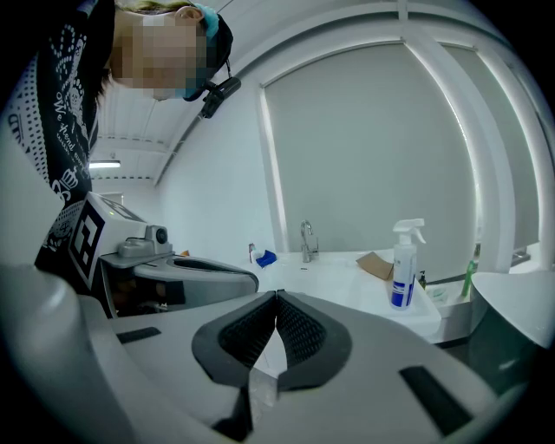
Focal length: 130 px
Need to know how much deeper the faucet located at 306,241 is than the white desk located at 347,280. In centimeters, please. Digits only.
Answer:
24.2
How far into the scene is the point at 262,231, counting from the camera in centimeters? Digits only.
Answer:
100.9
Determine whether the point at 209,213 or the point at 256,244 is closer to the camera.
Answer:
point at 256,244
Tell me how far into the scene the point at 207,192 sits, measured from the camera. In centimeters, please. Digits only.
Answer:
139.2
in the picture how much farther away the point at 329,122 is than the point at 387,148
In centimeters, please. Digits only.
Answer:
16.0
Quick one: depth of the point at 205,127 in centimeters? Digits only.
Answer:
135.4
